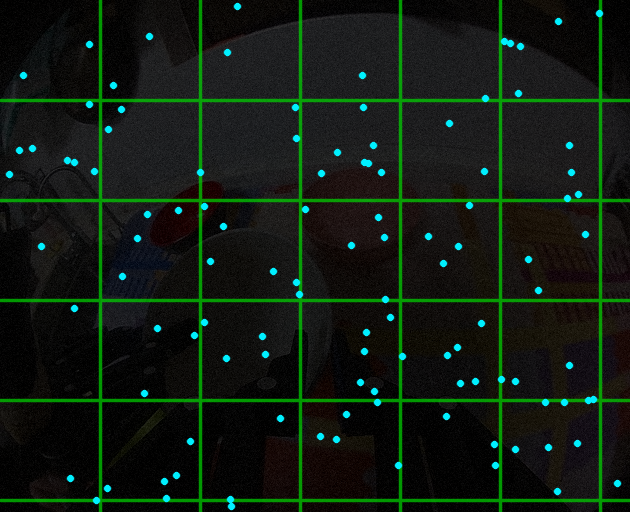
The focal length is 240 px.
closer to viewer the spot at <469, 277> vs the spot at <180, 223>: the spot at <469, 277>
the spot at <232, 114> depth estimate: 26.0 cm
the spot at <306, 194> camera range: 25.1 cm
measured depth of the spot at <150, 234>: 25.8 cm
